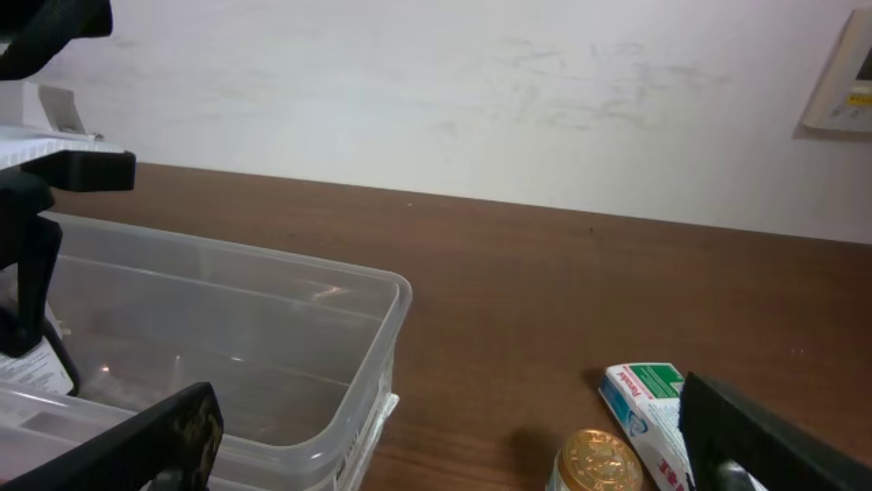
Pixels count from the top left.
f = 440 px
In this photo, with respect to the gold-capped jar, does the container seen at (185, 308) appear left or right?
=> left
To put the container seen at (185, 308) at the gold-capped jar, which way in the frame must it move? Answer with up or down.
=> down
depth check: moving the gold-capped jar to the container seen at (185, 308), does it go closer to the camera or farther from it?
=> farther
